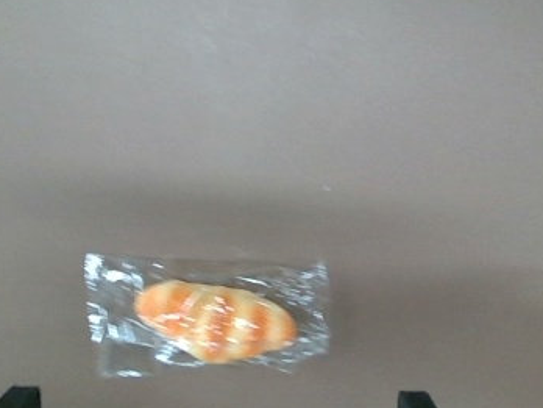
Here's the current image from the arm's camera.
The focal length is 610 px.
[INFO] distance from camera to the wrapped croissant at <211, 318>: 20 in
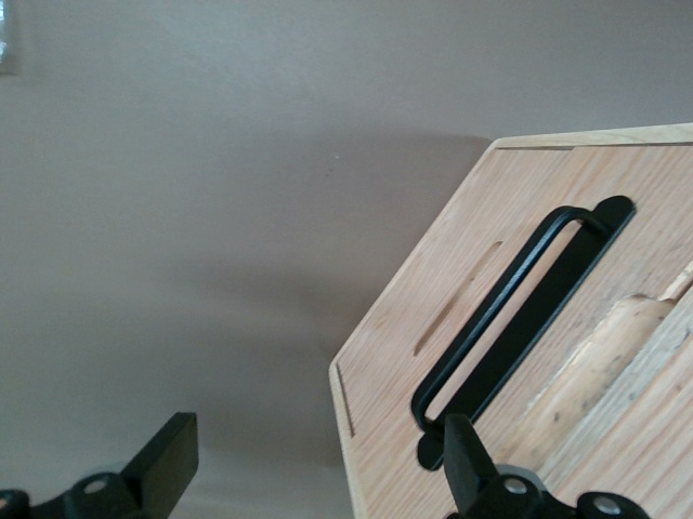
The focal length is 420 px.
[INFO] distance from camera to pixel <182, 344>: 19 in
